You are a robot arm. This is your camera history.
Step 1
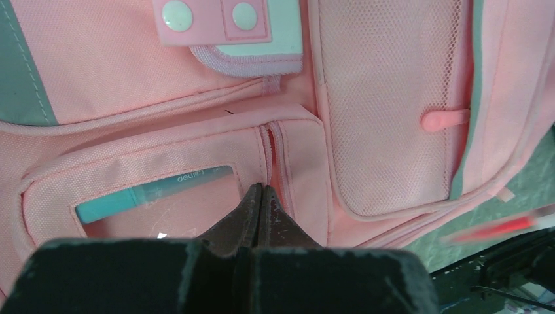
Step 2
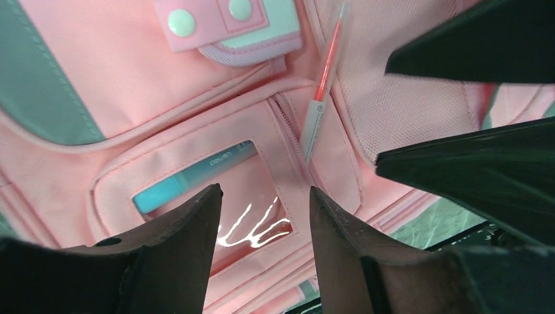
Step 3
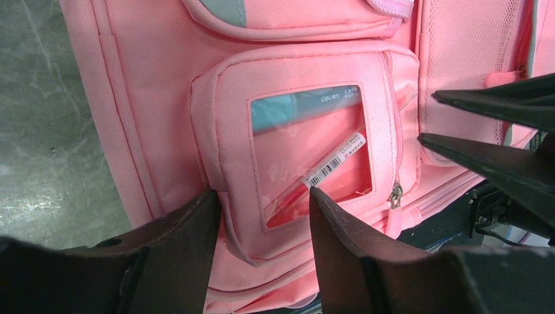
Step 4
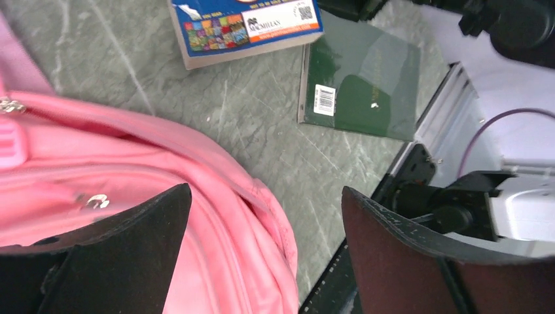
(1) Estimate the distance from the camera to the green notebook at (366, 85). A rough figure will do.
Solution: Approximately 388 millimetres
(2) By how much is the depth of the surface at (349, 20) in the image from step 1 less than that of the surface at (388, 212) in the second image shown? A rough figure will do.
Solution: 67 millimetres
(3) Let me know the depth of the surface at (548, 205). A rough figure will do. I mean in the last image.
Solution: Approximately 276 millimetres
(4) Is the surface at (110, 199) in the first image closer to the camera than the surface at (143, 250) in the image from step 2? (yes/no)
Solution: No
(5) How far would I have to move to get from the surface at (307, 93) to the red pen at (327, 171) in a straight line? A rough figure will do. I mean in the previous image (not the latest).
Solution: Approximately 47 millimetres
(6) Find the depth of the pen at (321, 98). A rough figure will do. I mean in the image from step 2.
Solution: Approximately 176 millimetres
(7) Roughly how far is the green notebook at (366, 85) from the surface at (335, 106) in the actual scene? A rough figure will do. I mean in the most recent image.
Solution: Approximately 64 millimetres
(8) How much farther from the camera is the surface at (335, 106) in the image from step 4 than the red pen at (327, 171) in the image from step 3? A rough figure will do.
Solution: 198 millimetres
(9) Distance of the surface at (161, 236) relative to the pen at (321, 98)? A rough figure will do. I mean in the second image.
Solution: Approximately 128 millimetres
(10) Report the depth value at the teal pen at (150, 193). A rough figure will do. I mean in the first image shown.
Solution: Approximately 157 millimetres
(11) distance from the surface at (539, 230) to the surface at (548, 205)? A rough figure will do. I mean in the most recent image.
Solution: Approximately 28 millimetres
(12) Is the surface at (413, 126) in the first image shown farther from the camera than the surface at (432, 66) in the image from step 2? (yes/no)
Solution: Yes
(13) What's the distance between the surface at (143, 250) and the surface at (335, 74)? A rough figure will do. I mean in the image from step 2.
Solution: Approximately 151 millimetres
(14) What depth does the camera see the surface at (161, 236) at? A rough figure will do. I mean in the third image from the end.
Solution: Approximately 80 millimetres
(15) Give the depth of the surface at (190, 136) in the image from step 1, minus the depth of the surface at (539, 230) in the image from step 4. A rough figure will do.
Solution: -140 millimetres
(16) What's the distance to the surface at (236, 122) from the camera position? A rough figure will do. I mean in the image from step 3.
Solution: Approximately 127 millimetres
